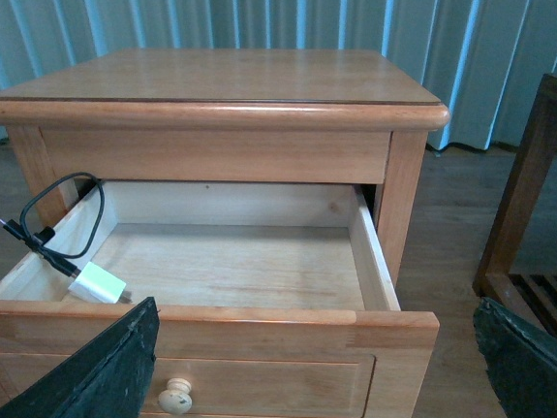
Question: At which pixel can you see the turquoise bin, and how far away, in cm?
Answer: Not in view.

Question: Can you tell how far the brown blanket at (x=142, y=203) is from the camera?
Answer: No brown blanket visible.

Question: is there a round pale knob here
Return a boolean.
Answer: True

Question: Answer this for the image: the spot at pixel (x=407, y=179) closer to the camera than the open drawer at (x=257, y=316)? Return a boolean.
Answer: False

